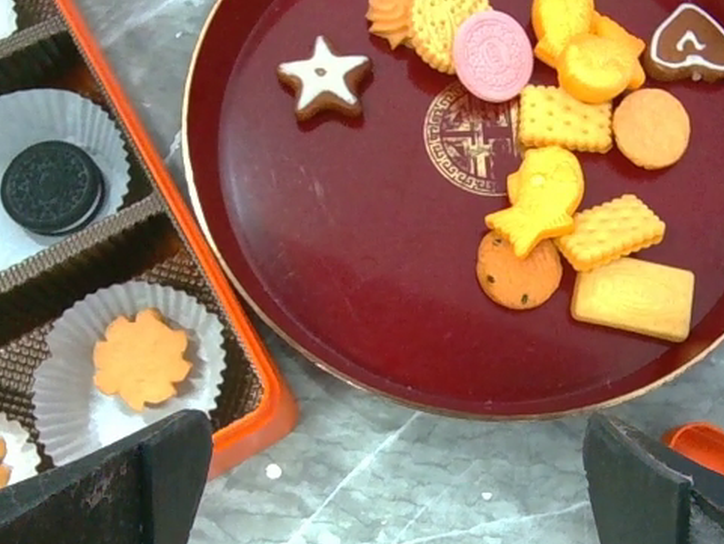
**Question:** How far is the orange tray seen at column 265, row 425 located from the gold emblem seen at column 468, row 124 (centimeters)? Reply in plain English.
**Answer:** The 3D distance between the orange tray seen at column 265, row 425 and the gold emblem seen at column 468, row 124 comes to 18.7 cm.

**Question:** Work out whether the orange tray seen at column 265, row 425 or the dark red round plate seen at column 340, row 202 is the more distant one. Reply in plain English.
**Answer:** From the camera's viewpoint, the farther of the orange tray seen at column 265, row 425 and the dark red round plate seen at column 340, row 202 is the dark red round plate.

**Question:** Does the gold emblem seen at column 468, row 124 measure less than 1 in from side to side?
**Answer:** No

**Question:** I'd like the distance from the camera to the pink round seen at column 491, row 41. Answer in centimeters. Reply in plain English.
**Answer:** The pink round seen at column 491, row 41 is at a depth of 32.8 cm.

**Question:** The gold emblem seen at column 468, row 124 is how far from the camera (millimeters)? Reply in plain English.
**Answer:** The range from the camera to the gold emblem seen at column 468, row 124 is 336 mm.

